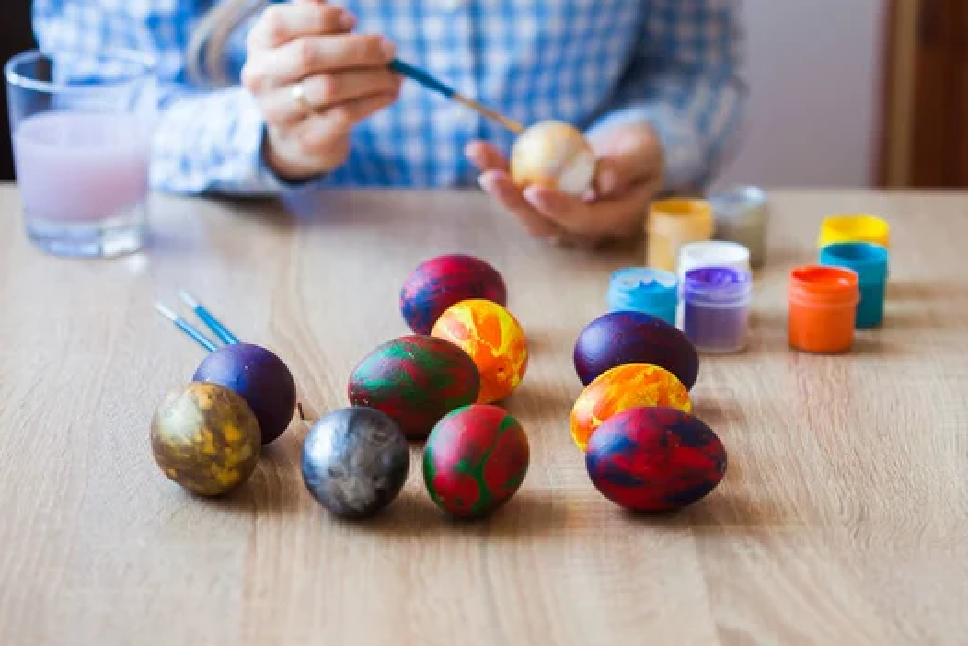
how wide the drinking glass is?
A. 121 millimetres
B. 69 millimetres
C. 40 millimetres
Answer:
B.
What does the bronze marbled egg at x=205, y=438 measure across?
A. 42 millimetres
B. 77 millimetres
Answer:
A.
Which is further off, the paintbrush at x=403, y=67 or the bronze marbled egg at x=205, y=438?
A. the paintbrush
B. the bronze marbled egg
Answer:
A.
